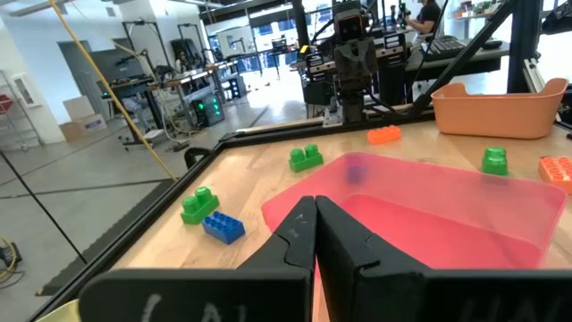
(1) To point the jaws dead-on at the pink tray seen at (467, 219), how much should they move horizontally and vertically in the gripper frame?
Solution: Jog 20.2 cm to the right and 12.3 cm down.
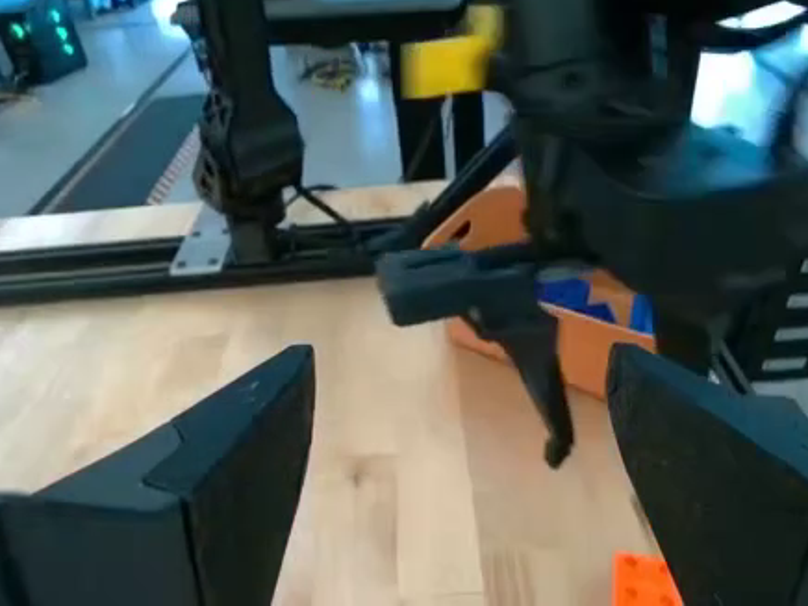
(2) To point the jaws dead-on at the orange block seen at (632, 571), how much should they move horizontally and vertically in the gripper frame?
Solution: Jog 10.4 cm to the right and 18.7 cm down.
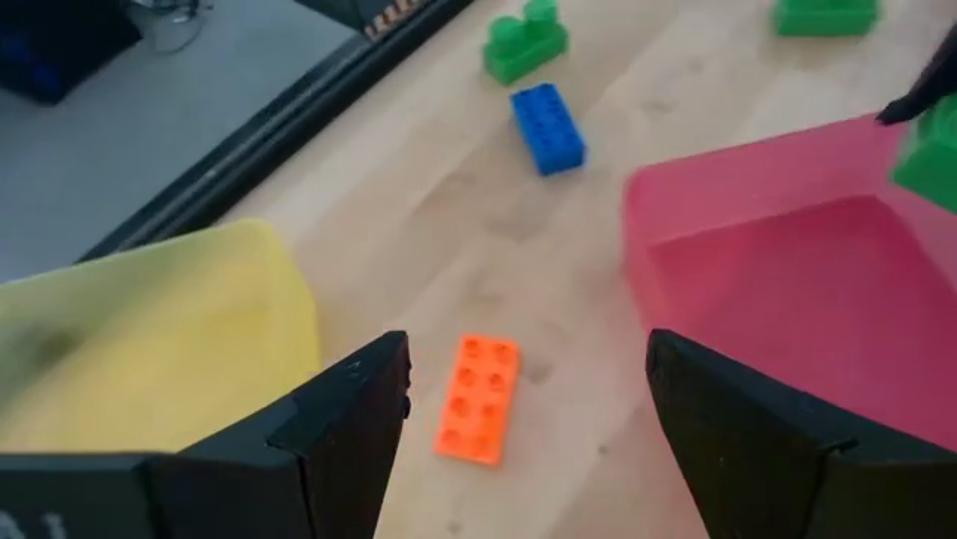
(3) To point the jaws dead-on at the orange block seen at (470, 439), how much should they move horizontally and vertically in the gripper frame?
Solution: Jog 1.6 cm to the left and 10.2 cm down.
